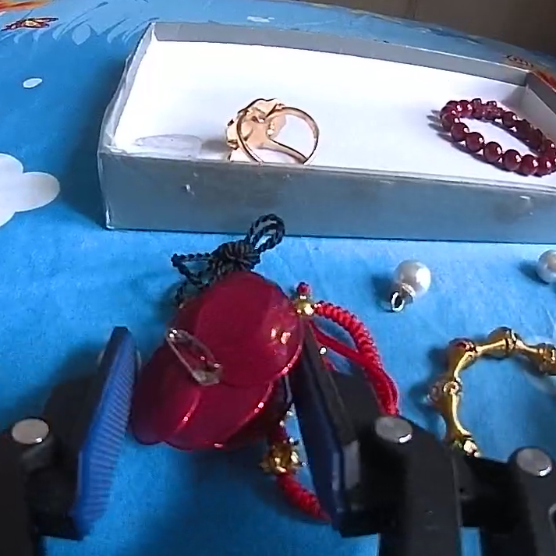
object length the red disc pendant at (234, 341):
0.044 m
